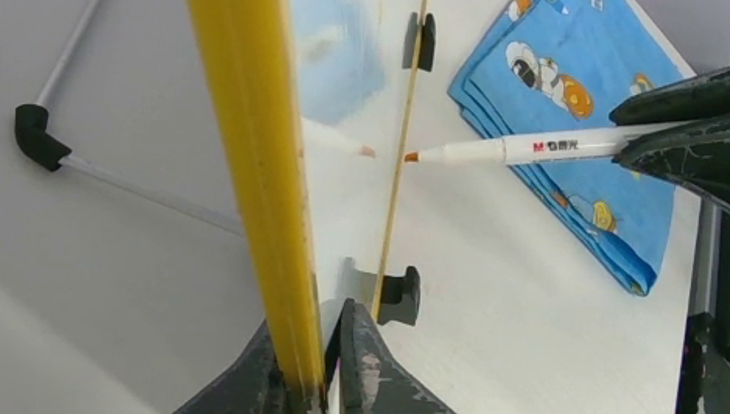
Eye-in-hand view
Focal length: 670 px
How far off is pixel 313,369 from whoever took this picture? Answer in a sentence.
From the lens, pixel 313,369 is about 10.4 cm away.
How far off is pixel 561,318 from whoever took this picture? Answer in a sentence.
From the lens, pixel 561,318 is about 38.3 cm away.
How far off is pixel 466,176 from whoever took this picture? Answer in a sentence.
From the lens, pixel 466,176 is about 38.3 cm away.
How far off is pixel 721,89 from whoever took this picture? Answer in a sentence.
From the lens, pixel 721,89 is about 22.8 cm away.
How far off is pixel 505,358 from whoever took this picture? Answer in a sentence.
From the lens, pixel 505,358 is about 34.1 cm away.
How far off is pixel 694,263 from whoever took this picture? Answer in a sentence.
From the lens, pixel 694,263 is about 51.6 cm away.
